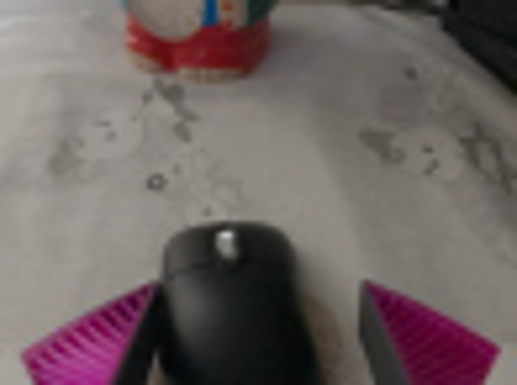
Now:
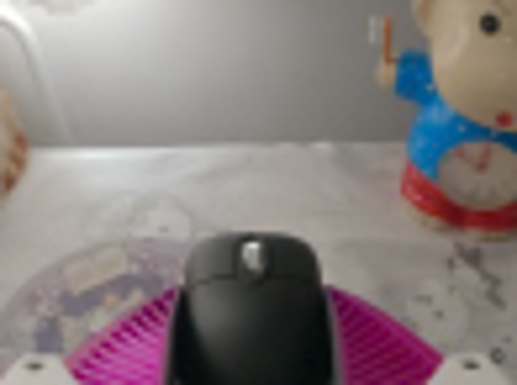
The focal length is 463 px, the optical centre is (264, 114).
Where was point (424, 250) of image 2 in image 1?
[124, 84]
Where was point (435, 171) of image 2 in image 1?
[130, 3]
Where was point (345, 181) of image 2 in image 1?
[84, 36]
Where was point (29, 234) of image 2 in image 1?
out of view
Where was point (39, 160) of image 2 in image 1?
out of view
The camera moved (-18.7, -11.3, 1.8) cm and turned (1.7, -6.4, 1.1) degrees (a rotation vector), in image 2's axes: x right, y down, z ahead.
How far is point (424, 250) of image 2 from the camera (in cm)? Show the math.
Same point in image 1: (124, 84)
Lens distortion: too large to triangulate
Estimated depth ≈ 32.6 cm
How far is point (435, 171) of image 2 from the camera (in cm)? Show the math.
Same point in image 1: (130, 3)
Lens distortion: too large to triangulate
Estimated depth ≈ 31.2 cm
